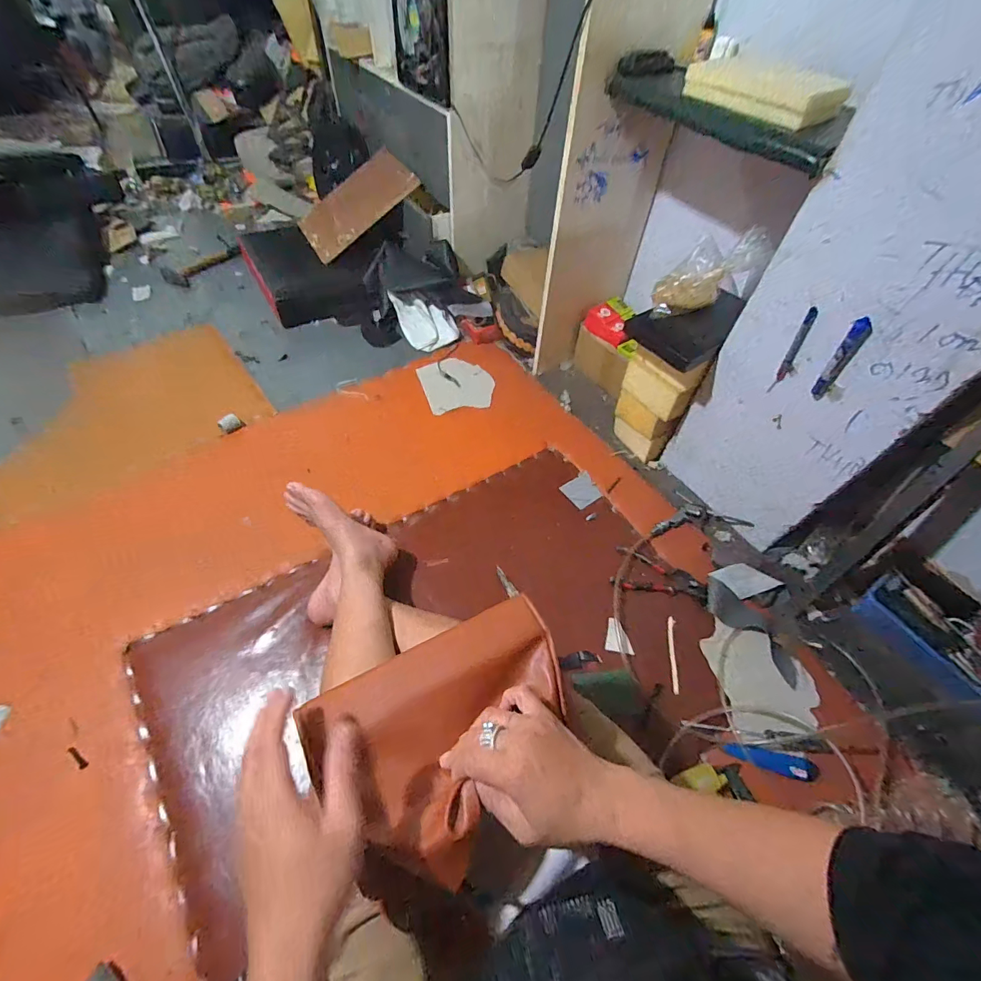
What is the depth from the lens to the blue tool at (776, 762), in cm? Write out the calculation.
Edge pixels: (722, 748), (819, 772)
True span across the view ~ 17.0 cm
Span in pixels = sqrt((819 - 722)**2 + (772 - 748)**2) = 100 px
Focal length ~ 430 px
Distance from the camera = focal length * true span / span in pixels = 430 * 17.0 / 100 = 73.1 cm
